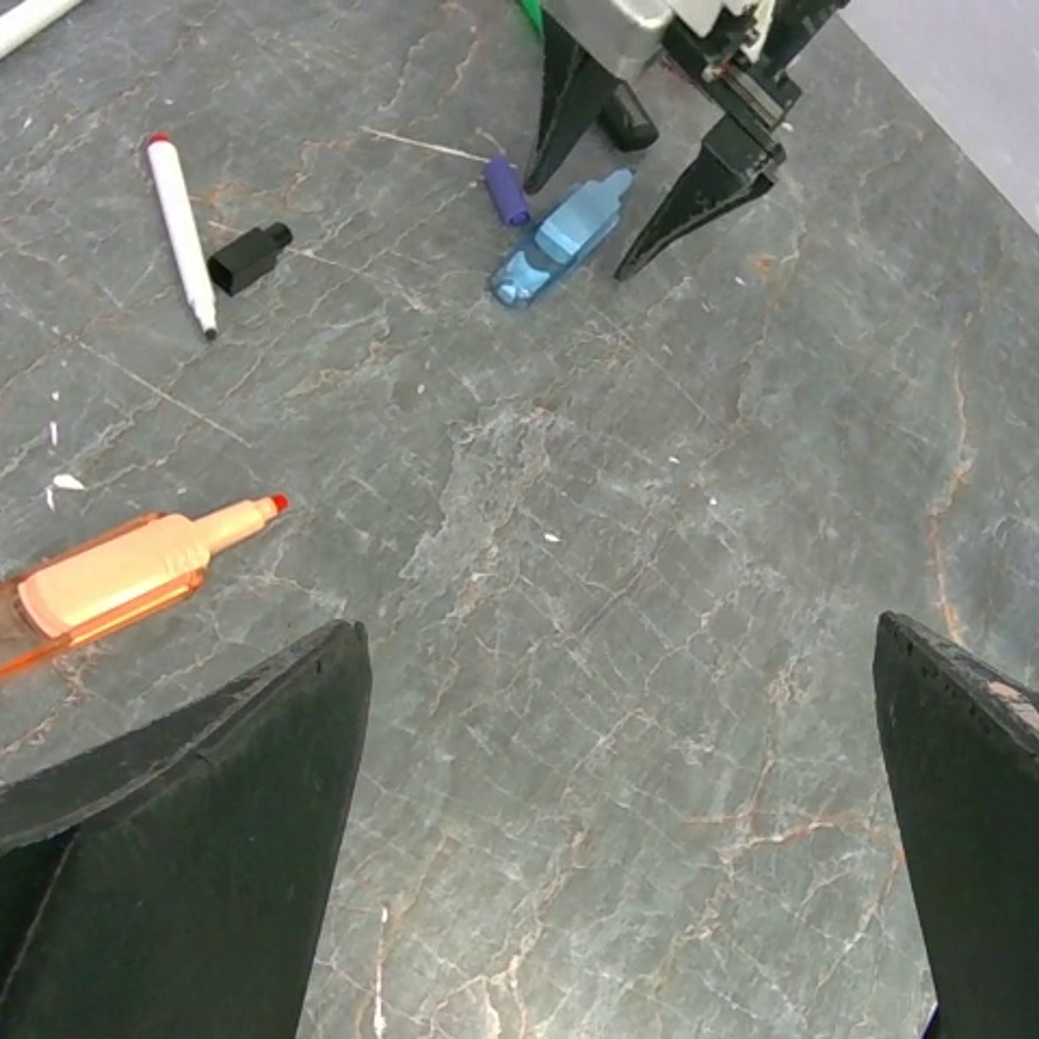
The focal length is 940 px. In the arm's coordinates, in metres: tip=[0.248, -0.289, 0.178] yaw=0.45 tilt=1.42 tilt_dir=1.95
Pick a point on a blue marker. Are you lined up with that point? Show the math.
Blue marker: pixel (561, 239)
Going straight down, the gripper lands at: (382, 839)
Error right in the image: about 0.042 m
Error up in the image: about 0.250 m
Image right, in the arm's axes = (cos(yaw), sin(yaw)) = (cos(0.45), sin(0.45)) = (0.900, 0.435)
Image up, in the arm's axes = (-sin(yaw), cos(yaw)) = (-0.435, 0.900)
Move = error right * image right + error up * image up = 0.042 * (0.900, 0.435) + 0.250 * (-0.435, 0.900) = (-0.071, 0.243) m
Target = tip + move = (0.248, -0.289) + (-0.071, 0.243) = (0.177, -0.046) m
Length of the move = sqrt((-0.071)^2 + 0.243^2) = 0.253 m
Lined up (within 0.02 m)? 0.253 >= 0.02, so no
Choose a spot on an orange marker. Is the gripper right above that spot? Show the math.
Orange marker: pixel (135, 572)
Going straight down, the gripper lands at: (382, 839)
Error right in the image: about -0.083 m
Error up in the image: about 0.065 m
Image right, in the arm's axes = (cos(yaw), sin(yaw)) = (cos(0.45), sin(0.45)) = (0.900, 0.435)
Image up, in the arm's axes = (-sin(yaw), cos(yaw)) = (-0.435, 0.900)
Move = error right * image right + error up * image up = -0.083 * (0.900, 0.435) + 0.065 * (-0.435, 0.900) = (-0.103, 0.022) m
Target = tip + move = (0.248, -0.289) + (-0.103, 0.022) = (0.145, -0.267) m
Length of the move = sqrt((-0.103)^2 + 0.022^2) = 0.105 m
Lined up (within 0.02 m)? 0.105 >= 0.02, so no
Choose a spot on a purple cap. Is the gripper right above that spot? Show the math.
Purple cap: pixel (498, 174)
Going straight down, the gripper lands at: (382, 839)
Error right in the image: about 0.012 m
Error up in the image: about 0.281 m
Image right, in the arm's axes = (cos(yaw), sin(yaw)) = (cos(0.45), sin(0.45)) = (0.900, 0.435)
Image up, in the arm's axes = (-sin(yaw), cos(yaw)) = (-0.435, 0.900)
Move = error right * image right + error up * image up = 0.012 * (0.900, 0.435) + 0.281 * (-0.435, 0.900) = (-0.111, 0.258) m
Target = tip + move = (0.248, -0.289) + (-0.111, 0.258) = (0.137, -0.031) m
Length of the move = sqrt((-0.111)^2 + 0.258^2) = 0.281 m
Lined up (within 0.02 m)? 0.281 >= 0.02, so no
